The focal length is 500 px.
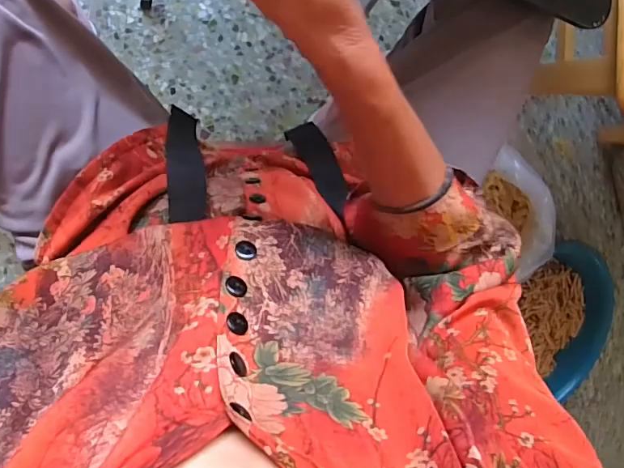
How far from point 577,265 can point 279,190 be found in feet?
3.09

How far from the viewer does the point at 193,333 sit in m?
0.23

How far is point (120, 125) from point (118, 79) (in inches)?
1.97

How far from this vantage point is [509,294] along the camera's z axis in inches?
12.81

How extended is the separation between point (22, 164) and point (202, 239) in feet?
0.62

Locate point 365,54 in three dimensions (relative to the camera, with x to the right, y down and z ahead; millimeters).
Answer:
(30, -89, 242)

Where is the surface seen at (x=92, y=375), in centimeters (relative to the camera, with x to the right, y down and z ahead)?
(-10.2, 7.2, 21.8)

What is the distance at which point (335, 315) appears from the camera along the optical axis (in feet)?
0.95

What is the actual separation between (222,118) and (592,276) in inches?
34.88

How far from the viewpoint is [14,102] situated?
336 mm

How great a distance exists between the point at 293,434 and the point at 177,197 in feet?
0.78

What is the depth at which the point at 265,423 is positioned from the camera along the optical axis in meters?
0.20

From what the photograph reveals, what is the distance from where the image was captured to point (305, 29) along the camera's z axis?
0.730 ft

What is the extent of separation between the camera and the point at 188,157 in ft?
1.45

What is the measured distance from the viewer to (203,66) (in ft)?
2.69

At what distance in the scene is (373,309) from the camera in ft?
1.00

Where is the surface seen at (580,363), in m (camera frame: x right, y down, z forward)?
(0.679, 0.334, 1.084)
